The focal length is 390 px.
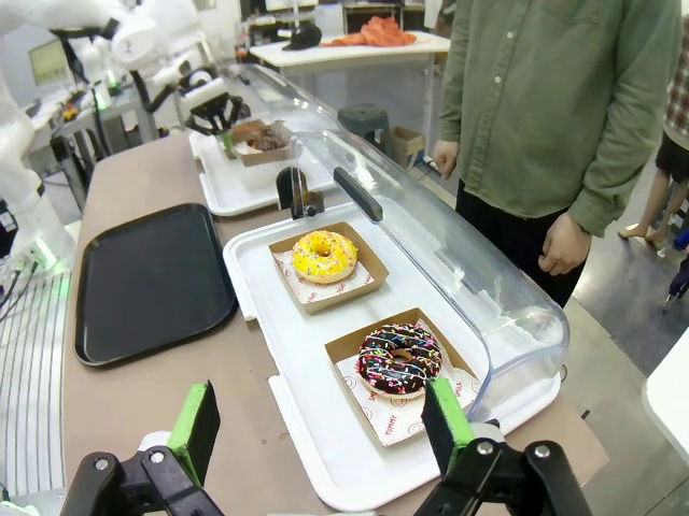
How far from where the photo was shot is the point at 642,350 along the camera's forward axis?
3.914 ft

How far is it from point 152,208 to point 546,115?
750 mm

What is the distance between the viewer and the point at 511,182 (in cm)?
60.8

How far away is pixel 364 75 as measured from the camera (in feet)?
7.764

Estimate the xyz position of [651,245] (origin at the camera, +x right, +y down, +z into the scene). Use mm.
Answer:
(1659, -109, 1644)

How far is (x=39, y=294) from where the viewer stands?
75.6 cm

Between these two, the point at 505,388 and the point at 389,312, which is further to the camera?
the point at 389,312

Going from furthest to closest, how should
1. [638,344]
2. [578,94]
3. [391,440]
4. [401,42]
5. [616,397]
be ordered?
[401,42] > [638,344] > [616,397] > [578,94] > [391,440]

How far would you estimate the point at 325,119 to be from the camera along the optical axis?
0.614m

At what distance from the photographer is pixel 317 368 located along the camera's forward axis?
0.453 meters

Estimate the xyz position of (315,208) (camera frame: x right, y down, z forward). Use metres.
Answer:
(-0.047, -0.094, 0.628)

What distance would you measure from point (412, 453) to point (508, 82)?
52.5 cm

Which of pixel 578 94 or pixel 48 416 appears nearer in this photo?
pixel 578 94

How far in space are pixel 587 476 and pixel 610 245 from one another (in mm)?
1754

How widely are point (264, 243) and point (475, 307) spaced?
0.410 metres

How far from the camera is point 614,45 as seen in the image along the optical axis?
379mm

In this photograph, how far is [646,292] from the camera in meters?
1.412

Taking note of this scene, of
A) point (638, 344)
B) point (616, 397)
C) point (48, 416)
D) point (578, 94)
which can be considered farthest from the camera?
point (638, 344)

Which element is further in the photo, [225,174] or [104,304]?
[225,174]

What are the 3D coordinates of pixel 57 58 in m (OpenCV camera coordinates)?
(-1.833, -1.323, 1.734)

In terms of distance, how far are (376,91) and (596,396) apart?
2.231m

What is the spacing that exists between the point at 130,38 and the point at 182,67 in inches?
4.99

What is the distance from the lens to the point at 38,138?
141.5cm
